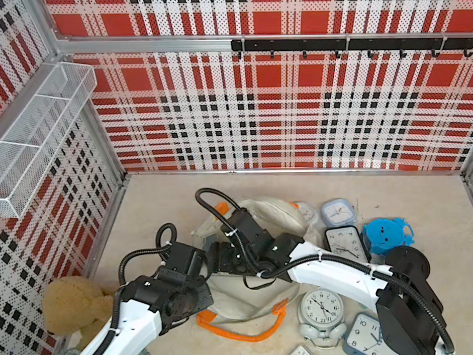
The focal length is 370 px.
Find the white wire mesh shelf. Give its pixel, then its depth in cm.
(7, 185), 69.4 cm
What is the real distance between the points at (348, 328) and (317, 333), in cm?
7.3
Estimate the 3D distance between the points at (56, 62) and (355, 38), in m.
0.73
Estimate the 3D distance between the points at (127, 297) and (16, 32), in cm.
66.9
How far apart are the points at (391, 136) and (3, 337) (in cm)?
113.9
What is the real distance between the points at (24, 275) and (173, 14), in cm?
68.5
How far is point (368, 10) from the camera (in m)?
0.87
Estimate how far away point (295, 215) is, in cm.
83.3
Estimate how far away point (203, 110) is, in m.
1.10
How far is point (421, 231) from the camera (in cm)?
107.3
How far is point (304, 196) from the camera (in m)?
1.14
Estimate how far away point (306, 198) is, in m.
1.12
